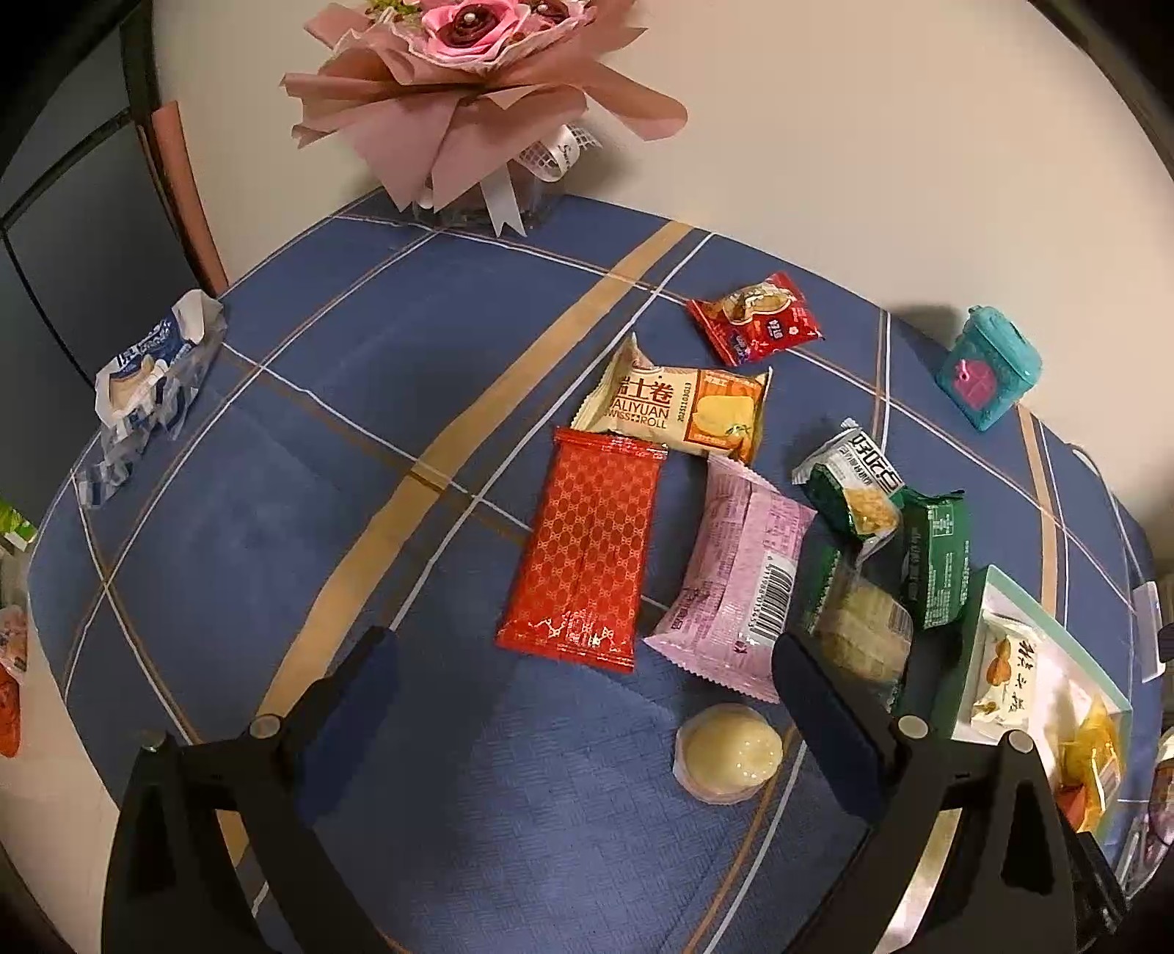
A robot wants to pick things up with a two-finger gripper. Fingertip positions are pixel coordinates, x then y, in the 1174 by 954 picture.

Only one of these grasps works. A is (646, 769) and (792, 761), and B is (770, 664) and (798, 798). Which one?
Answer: A

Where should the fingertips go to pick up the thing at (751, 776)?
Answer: [[643, 755], [794, 760]]

